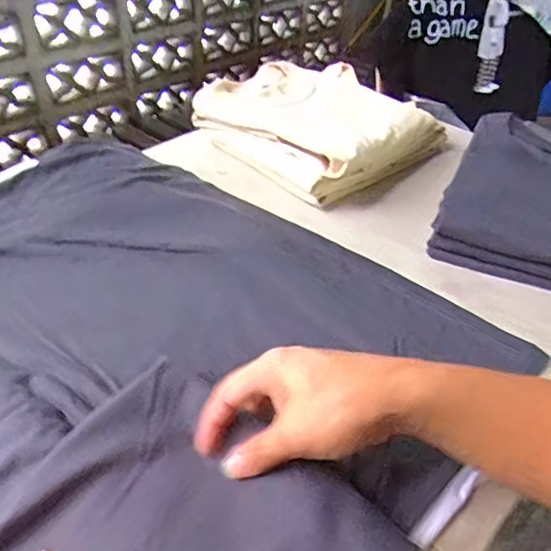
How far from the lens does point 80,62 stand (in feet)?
7.758

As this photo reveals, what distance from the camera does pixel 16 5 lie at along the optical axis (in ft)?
6.702

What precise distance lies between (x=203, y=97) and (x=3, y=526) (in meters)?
0.548

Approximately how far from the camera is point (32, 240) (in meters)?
0.555

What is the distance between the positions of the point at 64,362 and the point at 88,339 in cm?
3.0

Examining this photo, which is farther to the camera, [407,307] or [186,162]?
[186,162]

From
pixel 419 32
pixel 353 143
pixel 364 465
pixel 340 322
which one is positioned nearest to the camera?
pixel 364 465

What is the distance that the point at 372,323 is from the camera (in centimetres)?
49.7

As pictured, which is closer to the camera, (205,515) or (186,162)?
(205,515)

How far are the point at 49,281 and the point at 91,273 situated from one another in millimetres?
39

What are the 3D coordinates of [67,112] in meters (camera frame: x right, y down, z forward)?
(-0.975, -0.766, 2.463)

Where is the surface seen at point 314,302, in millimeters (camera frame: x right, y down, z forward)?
(38, 26, 512)

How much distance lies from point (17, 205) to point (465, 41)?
1271 millimetres

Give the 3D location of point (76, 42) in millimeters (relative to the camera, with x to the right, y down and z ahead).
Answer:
(-875, -1024, 2307)

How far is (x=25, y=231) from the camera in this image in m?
0.560

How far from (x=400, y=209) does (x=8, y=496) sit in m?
0.557

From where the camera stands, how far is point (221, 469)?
0.345 m

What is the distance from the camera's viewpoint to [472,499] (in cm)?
37.3

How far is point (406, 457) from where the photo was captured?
0.371m

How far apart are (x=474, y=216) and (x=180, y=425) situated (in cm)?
39.2

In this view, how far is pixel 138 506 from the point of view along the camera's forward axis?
1.083 feet

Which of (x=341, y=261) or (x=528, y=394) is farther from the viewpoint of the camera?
(x=341, y=261)

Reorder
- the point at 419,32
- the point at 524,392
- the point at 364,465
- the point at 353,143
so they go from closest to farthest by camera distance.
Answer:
the point at 524,392, the point at 364,465, the point at 353,143, the point at 419,32
